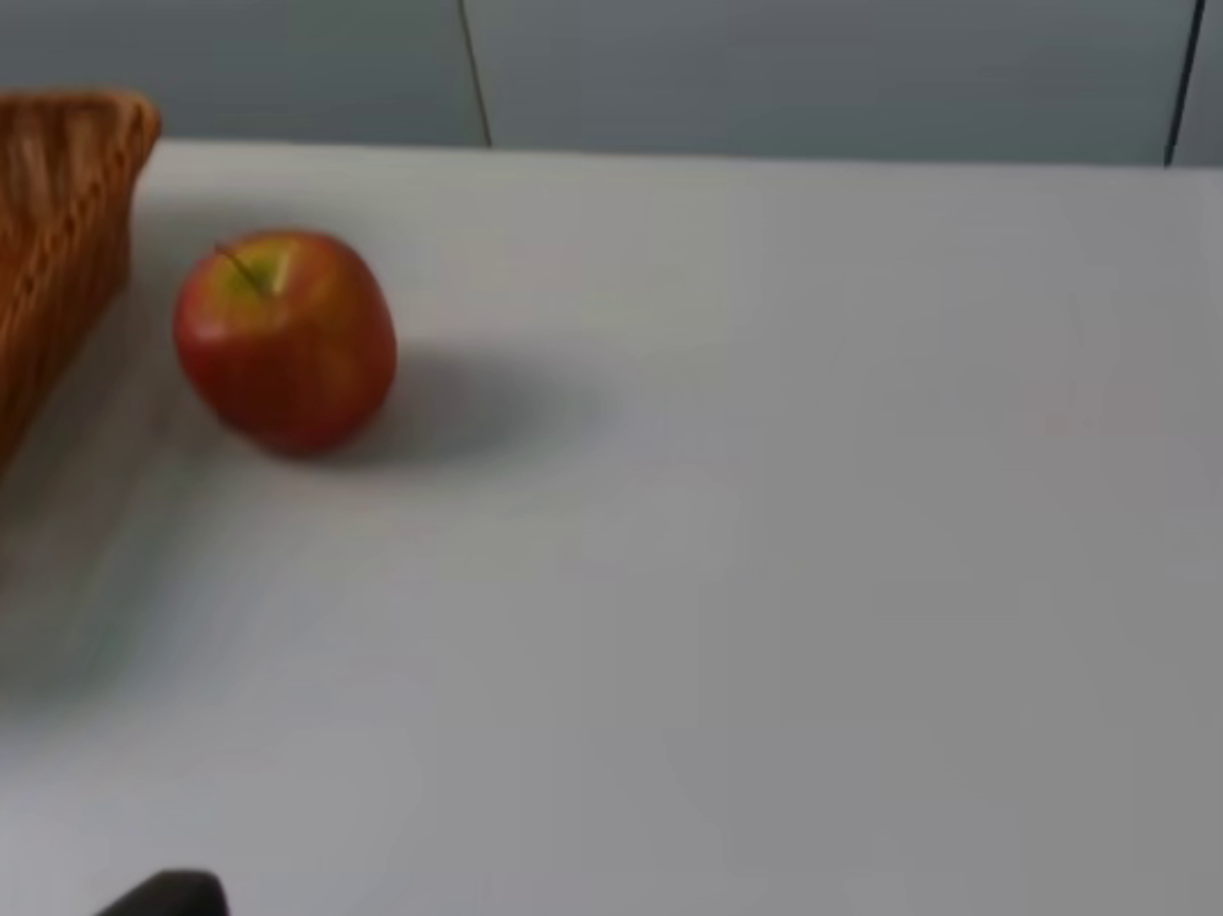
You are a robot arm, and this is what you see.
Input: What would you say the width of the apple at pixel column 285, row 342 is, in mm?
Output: roughly 77 mm
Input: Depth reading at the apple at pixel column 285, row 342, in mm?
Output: roughly 502 mm
